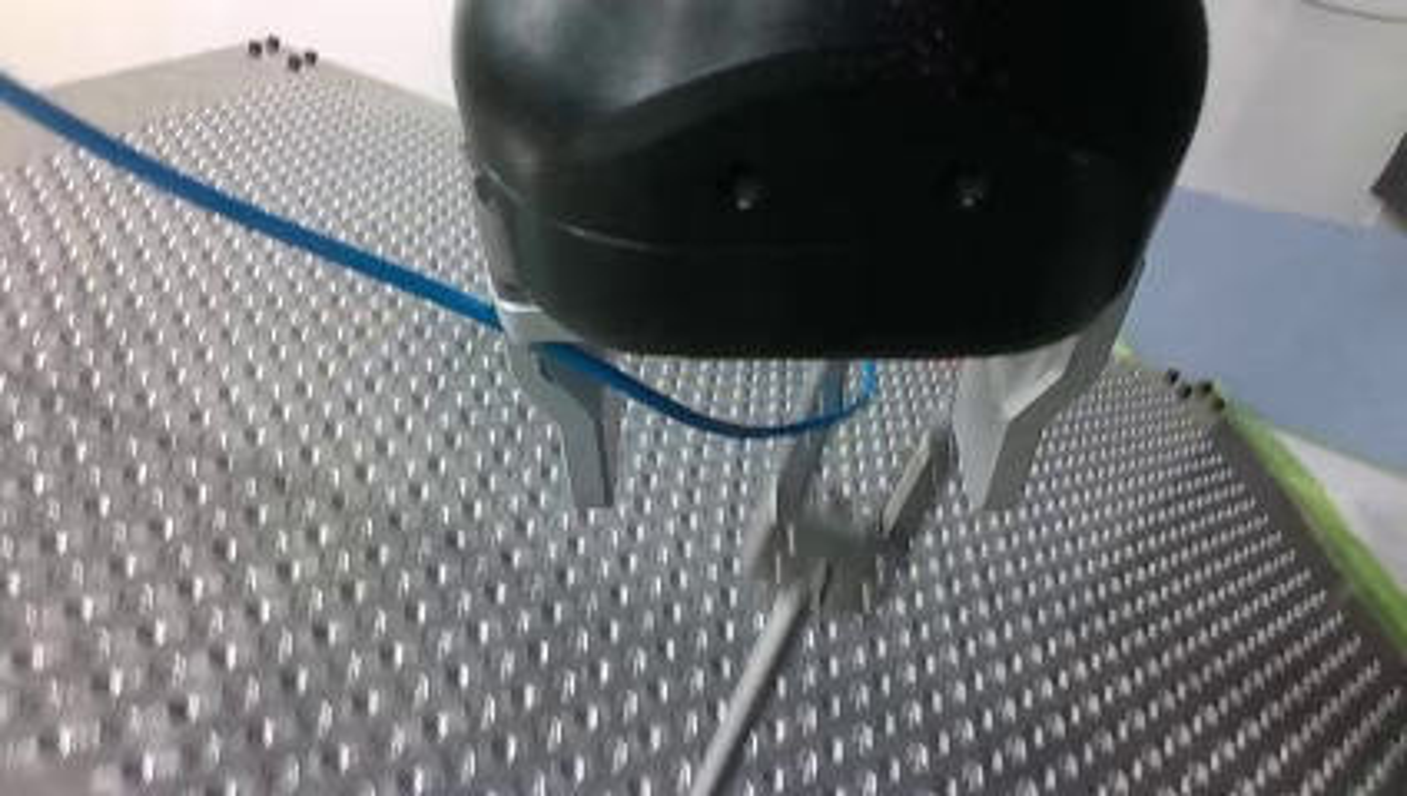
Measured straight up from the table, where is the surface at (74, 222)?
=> It's 0.0 cm up.
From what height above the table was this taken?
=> It's 22.2 cm up.
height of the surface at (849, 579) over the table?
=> Its height is 11.3 cm.
